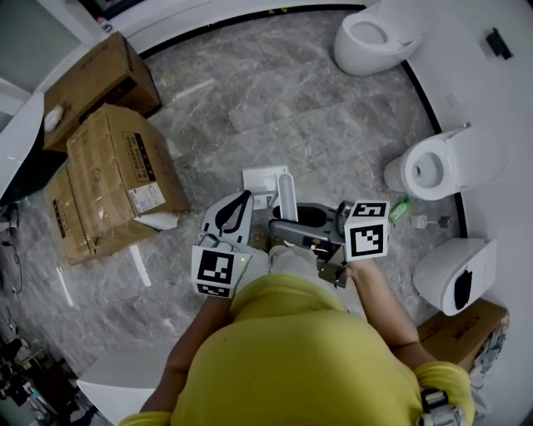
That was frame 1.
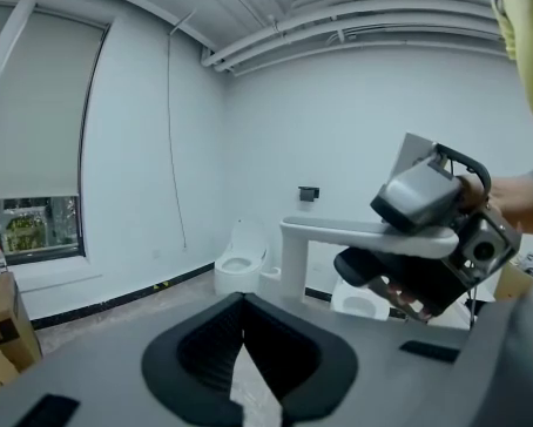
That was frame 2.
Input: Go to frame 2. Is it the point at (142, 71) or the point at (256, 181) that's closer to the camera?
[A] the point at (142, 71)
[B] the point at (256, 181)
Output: [A]
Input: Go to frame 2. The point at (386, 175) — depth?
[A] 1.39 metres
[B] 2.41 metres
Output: [A]
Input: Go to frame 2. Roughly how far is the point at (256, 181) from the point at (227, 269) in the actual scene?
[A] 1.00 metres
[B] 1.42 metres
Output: [A]
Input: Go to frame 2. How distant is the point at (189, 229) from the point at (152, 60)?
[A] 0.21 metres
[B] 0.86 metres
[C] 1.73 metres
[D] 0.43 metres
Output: [C]
